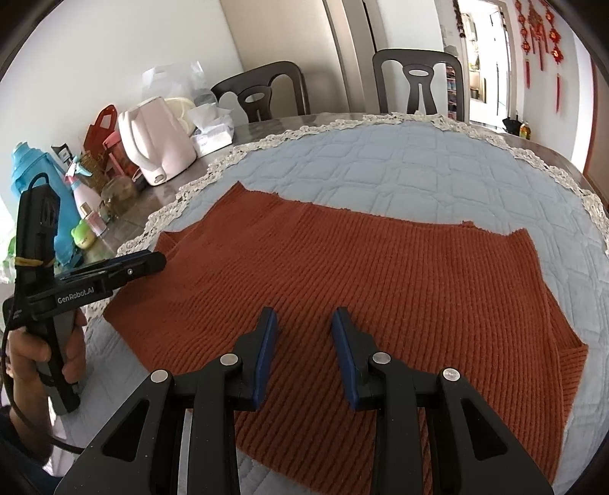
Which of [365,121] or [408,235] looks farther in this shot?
[365,121]

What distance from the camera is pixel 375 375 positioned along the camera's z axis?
72 mm

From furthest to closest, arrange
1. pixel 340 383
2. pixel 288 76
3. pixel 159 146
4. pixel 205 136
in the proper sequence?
pixel 288 76
pixel 205 136
pixel 159 146
pixel 340 383

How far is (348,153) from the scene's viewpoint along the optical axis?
0.975 ft

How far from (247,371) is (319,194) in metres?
0.203

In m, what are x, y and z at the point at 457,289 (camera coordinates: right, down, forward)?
(0.094, 0.020, 0.118)

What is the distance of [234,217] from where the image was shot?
22.0 cm

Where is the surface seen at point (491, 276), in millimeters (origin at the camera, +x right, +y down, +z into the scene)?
(123, 13, 115)

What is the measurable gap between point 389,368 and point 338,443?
0.163ft

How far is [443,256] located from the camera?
139 mm

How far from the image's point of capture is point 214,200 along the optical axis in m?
0.298

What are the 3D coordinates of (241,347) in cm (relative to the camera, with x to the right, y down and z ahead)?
(-2.4, 3.7, 8.7)

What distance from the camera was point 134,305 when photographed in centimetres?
16.6

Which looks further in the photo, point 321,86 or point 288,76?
point 321,86

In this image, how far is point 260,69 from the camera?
2.001ft

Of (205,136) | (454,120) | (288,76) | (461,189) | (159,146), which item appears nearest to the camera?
(461,189)

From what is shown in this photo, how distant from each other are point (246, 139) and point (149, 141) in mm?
228

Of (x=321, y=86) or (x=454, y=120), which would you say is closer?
(x=454, y=120)

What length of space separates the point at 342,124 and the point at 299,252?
0.375 m

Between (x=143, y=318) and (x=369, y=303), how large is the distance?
173 mm

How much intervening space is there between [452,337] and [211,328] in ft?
0.472

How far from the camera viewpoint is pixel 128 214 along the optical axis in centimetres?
40.4

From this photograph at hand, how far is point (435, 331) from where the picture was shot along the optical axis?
10.5cm
